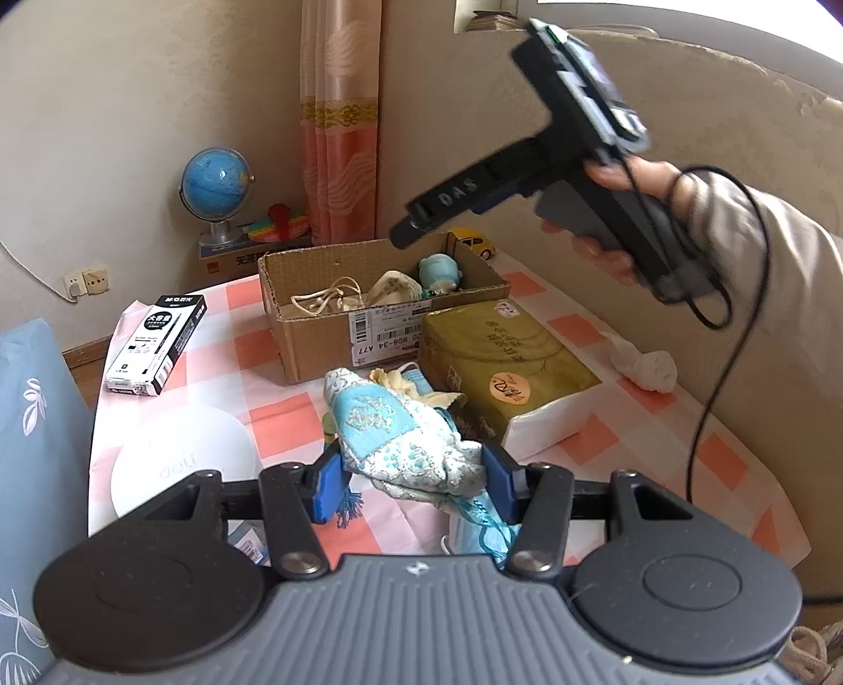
Query: Which is closer to the camera if you compare the brown cardboard box at pixel (x=314, y=345) and the gold tissue package? Return JSON.
Result: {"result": "gold tissue package"}
Query: Give an estimate of the overall length of the gold tissue package. Use cm. Return JSON.
Result: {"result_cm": 15.2}
